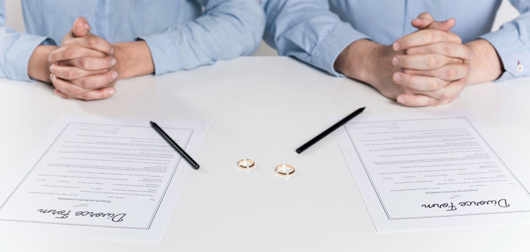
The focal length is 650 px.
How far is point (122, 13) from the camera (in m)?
1.239
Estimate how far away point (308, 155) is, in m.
0.859
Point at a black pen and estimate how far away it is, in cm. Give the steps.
Location: (329, 130)
Opposite edges: (296, 152), (365, 106)
Span in pixels = √((365 − 296)² + (152 − 106)²) = 83 px
True span ≈ 11.4 cm
Distance = focal length × true span / span in pixels = 650 × 11.4 / 83 = 89.3 cm
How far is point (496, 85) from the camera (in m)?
1.054
